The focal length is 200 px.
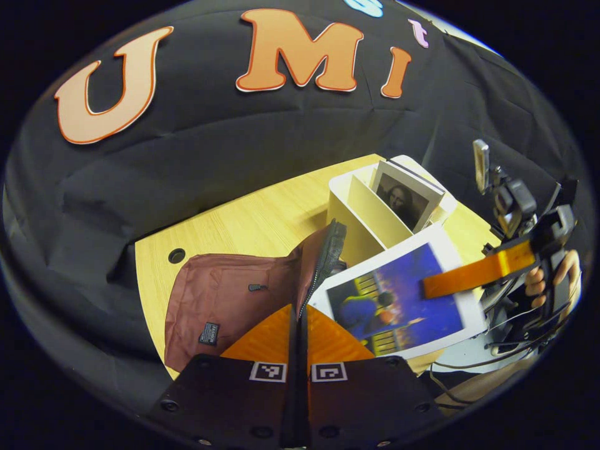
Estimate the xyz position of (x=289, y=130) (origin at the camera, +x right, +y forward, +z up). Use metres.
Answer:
(-0.029, 0.538, 0.320)

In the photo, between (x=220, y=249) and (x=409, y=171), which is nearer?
(x=409, y=171)

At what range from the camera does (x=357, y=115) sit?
24.31 inches

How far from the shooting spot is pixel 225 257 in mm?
369

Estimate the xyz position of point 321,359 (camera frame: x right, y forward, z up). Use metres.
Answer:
(0.011, 0.073, -0.070)

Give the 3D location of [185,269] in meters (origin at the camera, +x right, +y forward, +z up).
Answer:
(-0.218, 0.330, -0.095)

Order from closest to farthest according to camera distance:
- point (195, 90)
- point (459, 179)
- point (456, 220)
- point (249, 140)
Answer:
1. point (195, 90)
2. point (249, 140)
3. point (456, 220)
4. point (459, 179)

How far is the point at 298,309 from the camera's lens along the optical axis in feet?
0.408

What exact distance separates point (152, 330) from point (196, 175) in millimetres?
485

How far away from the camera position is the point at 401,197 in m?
0.422

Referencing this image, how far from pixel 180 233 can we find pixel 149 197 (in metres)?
0.174

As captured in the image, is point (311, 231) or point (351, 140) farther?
point (351, 140)

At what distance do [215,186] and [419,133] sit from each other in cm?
116.9

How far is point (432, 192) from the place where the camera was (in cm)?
34.0

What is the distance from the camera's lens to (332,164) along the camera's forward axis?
0.807m

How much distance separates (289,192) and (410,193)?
1.402 feet

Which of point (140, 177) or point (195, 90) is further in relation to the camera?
point (140, 177)

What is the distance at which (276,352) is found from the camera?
78mm

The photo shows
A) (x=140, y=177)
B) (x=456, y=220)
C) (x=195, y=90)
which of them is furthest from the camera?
(x=456, y=220)

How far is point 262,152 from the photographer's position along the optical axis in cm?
55.7

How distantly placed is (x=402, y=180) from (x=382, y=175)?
0.060 meters

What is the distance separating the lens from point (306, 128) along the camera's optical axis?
0.561 metres

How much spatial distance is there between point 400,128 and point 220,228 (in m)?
0.988
